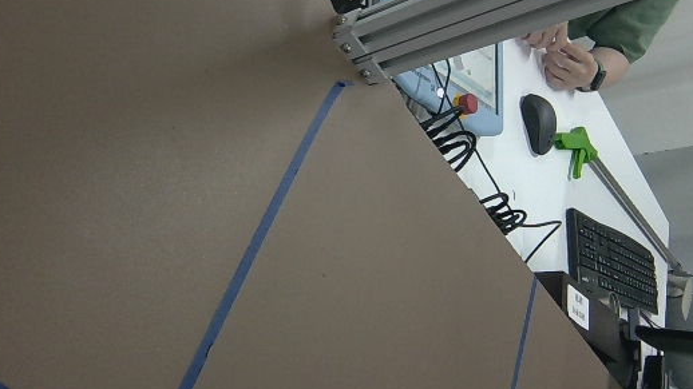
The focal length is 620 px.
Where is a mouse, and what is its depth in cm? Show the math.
Pixel: (538, 111)
Opposite edges: (533, 94), (548, 150)
Span in the image = √((548 − 533)² + (150 − 94)²) = 58 px
Real span ≈ 10.1 cm
Distance = focal length × real span / span in the image = 620 × 10.1 / 58 = 108.0 cm
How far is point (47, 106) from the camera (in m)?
0.365
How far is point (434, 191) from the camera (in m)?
0.649
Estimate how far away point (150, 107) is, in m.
0.416
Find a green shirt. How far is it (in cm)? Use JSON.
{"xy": [626, 27], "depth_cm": 132.8}
